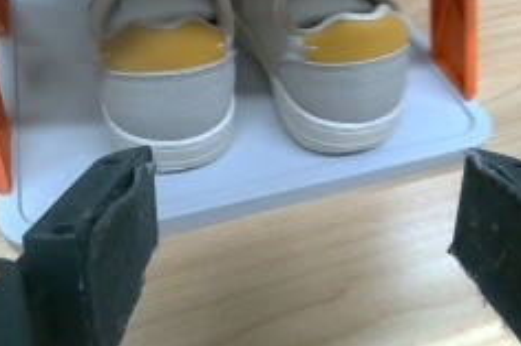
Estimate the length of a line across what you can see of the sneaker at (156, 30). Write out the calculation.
True size: about 5.6 cm
Edge pixels: (96, 39), (232, 21)
Size in pixels = sqrt((232 - 96)^2 + (39 - 21)^2) = 137 px
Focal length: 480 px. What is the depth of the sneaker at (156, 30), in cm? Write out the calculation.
Distance from the camera = focal length * true size / size in pixels = 480 * 5.6 / 137 = 19.6 cm
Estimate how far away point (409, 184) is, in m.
0.236
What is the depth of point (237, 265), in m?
0.202
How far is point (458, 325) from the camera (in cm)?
19.3
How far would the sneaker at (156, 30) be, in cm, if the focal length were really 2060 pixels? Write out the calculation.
Distance from the camera = focal length * true size / size in pixels = 2060 * 5.6 / 137 = 84.2 cm
